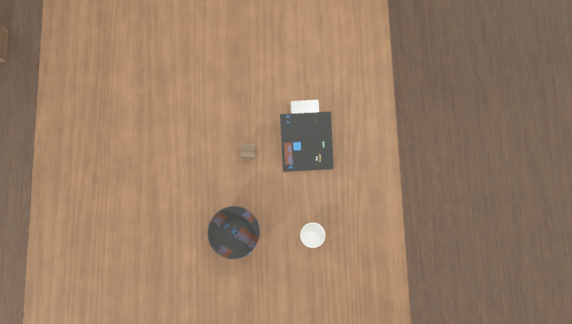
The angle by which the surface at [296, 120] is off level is 13 deg.
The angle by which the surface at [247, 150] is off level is 0 deg.
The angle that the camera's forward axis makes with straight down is 9 deg.
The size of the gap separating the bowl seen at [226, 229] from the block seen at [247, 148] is 11 cm.
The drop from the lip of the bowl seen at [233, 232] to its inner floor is 5 cm.
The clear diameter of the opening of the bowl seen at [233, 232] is 11 cm.
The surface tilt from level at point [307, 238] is 0 deg.
